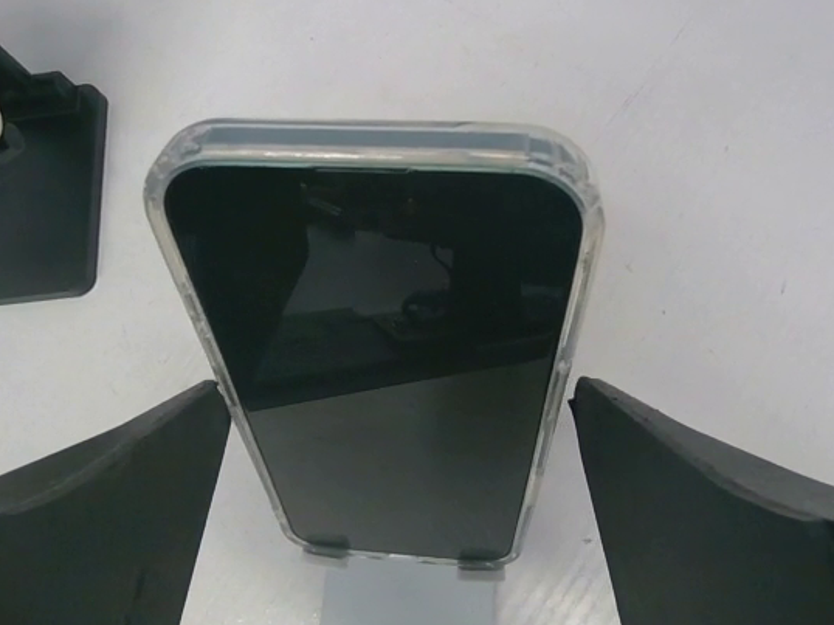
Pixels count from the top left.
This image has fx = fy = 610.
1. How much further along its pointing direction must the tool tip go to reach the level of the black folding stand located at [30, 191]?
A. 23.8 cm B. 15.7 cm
B
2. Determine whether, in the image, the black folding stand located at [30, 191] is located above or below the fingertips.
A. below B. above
B
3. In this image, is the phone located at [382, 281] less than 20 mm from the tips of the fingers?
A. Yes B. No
B
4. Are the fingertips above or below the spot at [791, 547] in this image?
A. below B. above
B
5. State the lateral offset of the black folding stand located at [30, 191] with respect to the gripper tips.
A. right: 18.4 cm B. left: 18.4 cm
B
